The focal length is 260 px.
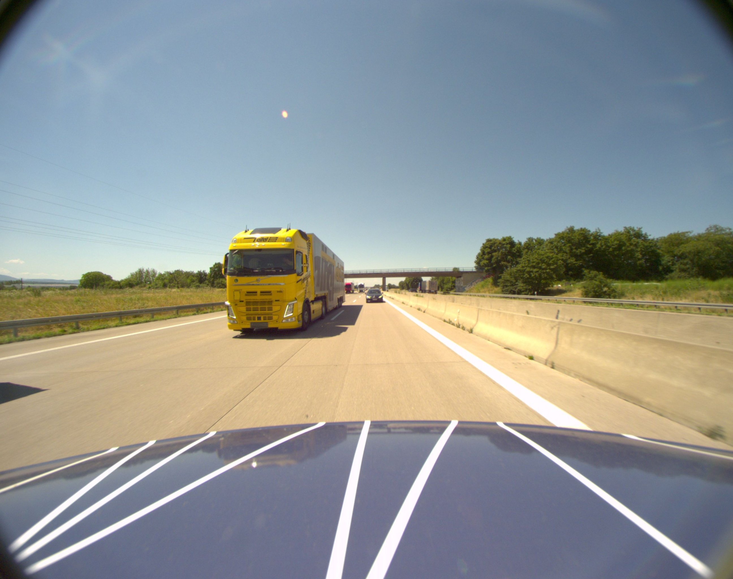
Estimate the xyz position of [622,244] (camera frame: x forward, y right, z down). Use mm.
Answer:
(52251, 51722, -9601)

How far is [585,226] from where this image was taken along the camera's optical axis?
5822 cm

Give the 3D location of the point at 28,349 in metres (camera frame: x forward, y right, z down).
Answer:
(8.44, -11.14, 1.88)

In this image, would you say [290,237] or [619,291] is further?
[619,291]

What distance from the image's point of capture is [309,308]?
34.2ft

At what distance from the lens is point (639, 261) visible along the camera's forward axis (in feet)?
186

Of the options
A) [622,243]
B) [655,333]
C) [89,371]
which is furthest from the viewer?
[622,243]

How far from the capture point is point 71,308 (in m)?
14.9

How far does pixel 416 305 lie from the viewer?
18799mm

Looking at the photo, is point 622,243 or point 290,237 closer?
point 290,237

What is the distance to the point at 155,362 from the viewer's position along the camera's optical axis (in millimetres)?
6362

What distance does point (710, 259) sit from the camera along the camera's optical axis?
4788cm

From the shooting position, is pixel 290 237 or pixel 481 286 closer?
pixel 290 237

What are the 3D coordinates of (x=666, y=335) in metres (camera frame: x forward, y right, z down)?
(4.87, 5.65, 0.81)

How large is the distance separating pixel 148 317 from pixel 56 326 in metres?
4.84

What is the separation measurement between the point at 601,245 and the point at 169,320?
7189 cm

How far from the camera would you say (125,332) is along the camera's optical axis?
1164 centimetres

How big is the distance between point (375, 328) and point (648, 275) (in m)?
73.5

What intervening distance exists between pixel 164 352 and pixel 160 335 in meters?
4.05

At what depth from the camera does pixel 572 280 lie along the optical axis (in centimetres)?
5473

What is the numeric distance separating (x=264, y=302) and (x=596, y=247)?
226 feet

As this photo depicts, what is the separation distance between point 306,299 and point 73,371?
606 cm

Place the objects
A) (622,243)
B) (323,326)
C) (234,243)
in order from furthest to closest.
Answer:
(622,243) → (323,326) → (234,243)
